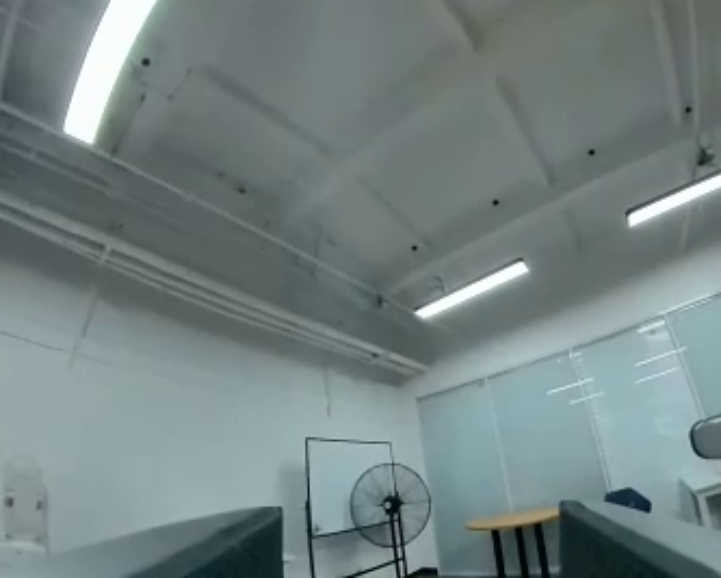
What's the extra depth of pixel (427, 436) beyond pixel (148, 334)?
Roughly 139 cm farther from the camera.

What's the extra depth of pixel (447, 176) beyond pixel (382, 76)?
Roughly 70 cm farther from the camera.

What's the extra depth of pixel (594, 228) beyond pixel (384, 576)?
Roughly 47 cm farther from the camera.

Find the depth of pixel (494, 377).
Around 355 cm.

